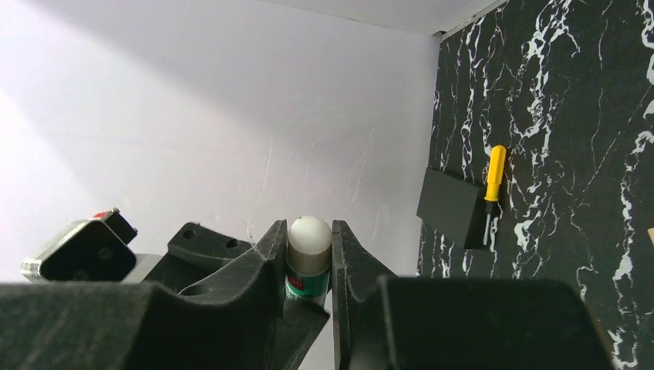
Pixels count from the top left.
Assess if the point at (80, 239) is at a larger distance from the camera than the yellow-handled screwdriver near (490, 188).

no

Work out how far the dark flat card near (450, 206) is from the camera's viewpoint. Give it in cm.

about 56.3cm

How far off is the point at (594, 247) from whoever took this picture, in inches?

about 14.0in

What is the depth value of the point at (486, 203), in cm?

about 50.3cm

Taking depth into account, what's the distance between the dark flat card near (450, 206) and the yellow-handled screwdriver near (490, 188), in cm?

about 8.5cm

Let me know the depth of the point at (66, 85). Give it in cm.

about 57.4cm

